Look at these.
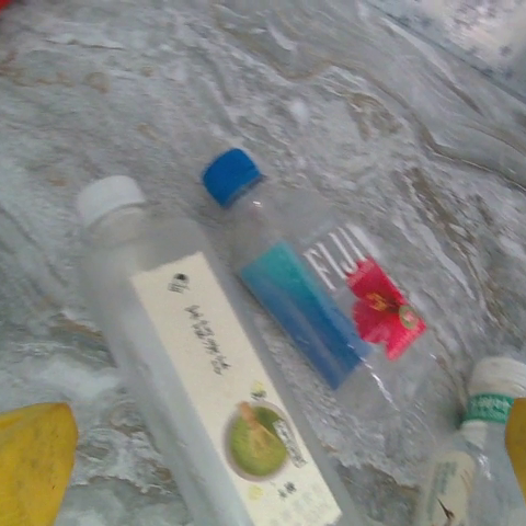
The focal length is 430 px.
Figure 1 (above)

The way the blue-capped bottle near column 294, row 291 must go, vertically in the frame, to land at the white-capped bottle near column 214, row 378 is down.
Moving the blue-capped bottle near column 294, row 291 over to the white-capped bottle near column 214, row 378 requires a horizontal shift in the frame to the left.
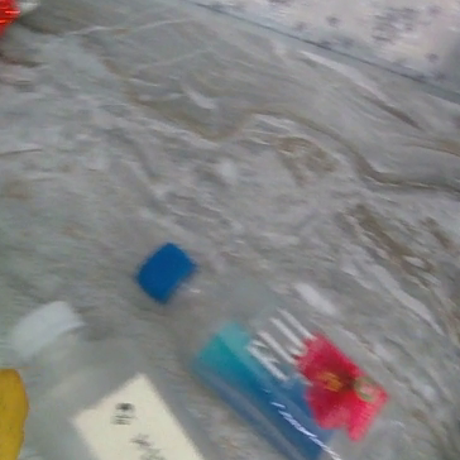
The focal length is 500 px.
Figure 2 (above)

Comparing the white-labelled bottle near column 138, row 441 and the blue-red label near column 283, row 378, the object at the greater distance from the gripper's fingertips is the blue-red label.
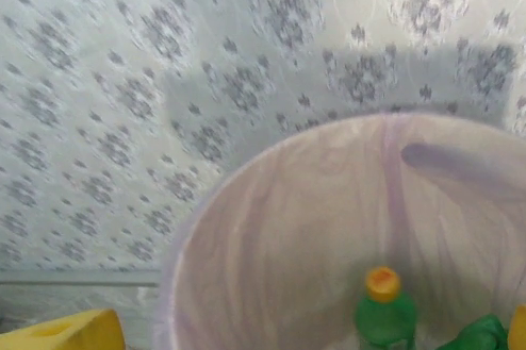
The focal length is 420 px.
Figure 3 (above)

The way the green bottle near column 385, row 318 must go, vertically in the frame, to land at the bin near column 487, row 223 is up.
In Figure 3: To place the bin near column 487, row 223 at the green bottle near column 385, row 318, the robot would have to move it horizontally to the left in the image.
